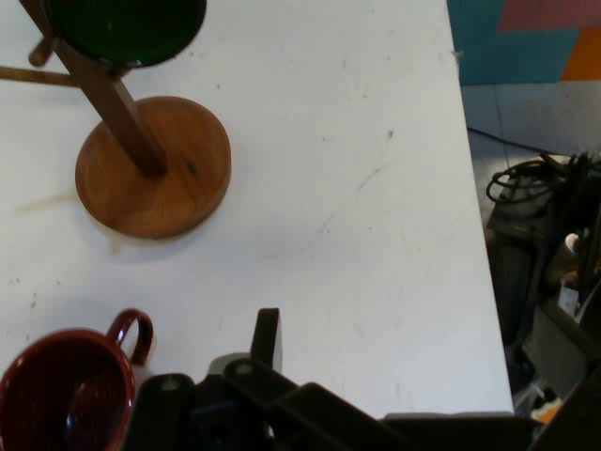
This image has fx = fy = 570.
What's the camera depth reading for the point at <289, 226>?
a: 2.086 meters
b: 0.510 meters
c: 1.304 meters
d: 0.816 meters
b
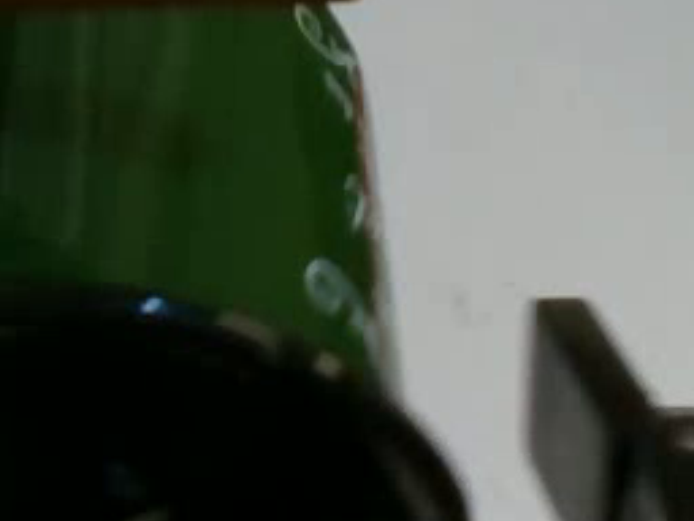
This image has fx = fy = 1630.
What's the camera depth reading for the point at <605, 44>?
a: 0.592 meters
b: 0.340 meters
a
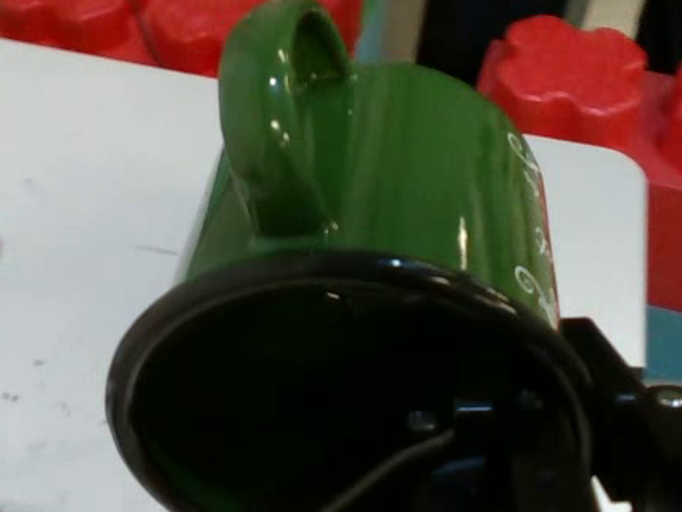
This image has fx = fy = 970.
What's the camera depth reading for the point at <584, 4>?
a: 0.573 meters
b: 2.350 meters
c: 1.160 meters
c
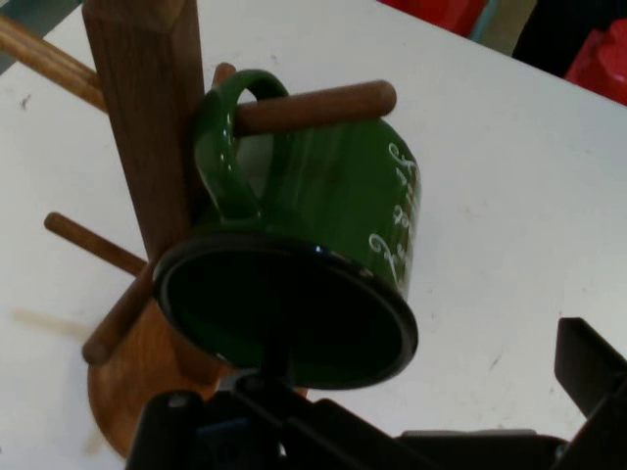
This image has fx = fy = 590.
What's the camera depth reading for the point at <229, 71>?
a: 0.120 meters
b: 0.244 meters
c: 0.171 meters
b
